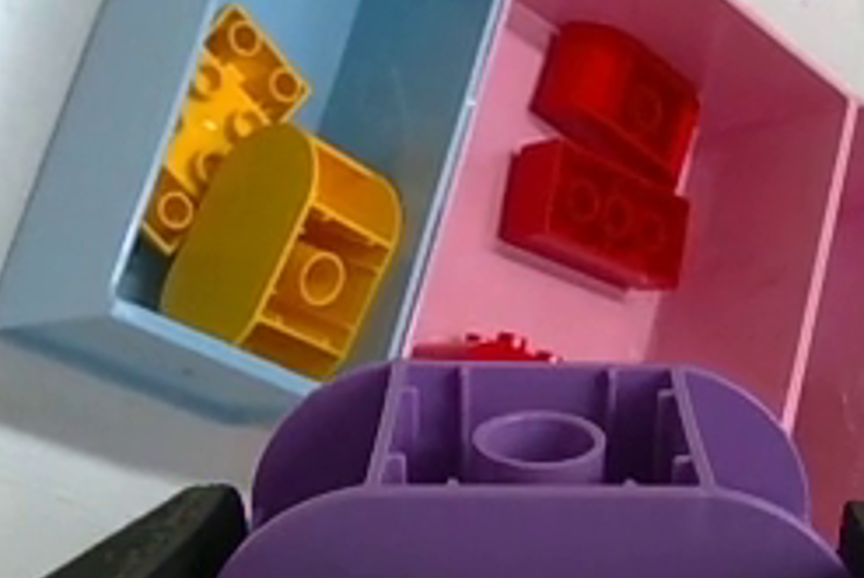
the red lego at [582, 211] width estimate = 3.6 centimetres.
